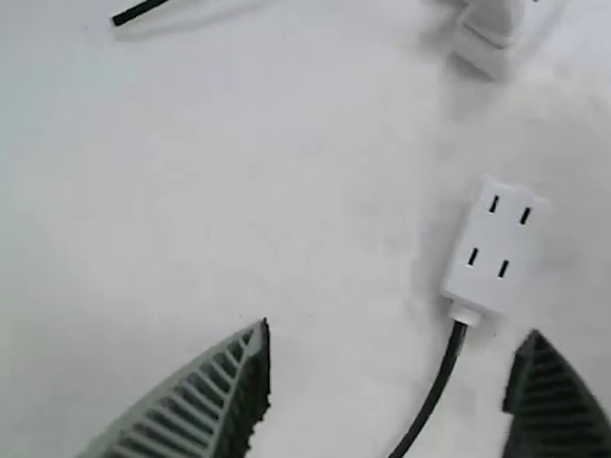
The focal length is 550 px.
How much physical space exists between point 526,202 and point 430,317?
0.183 ft

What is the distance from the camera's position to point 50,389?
0.24m

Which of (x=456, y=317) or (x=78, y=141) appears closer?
(x=456, y=317)

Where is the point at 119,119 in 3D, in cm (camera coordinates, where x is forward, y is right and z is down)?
(23.8, -8.1, -4.7)

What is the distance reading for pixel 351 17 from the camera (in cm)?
22.5

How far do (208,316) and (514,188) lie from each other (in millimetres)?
130

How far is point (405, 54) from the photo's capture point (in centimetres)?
22.1

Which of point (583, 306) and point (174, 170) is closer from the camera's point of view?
point (583, 306)

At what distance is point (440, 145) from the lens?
21.6 cm

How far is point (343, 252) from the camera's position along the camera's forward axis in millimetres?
219

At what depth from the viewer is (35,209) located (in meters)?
0.24

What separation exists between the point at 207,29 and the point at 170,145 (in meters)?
0.05

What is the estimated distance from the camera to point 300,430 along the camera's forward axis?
215 mm

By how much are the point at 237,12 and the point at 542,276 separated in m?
0.16

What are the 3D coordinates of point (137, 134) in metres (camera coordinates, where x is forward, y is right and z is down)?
(0.236, -0.072, -0.041)

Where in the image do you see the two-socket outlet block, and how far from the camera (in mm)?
(493, 252), 209 mm

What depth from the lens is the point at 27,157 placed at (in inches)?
9.61

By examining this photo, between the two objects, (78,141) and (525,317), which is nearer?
(525,317)
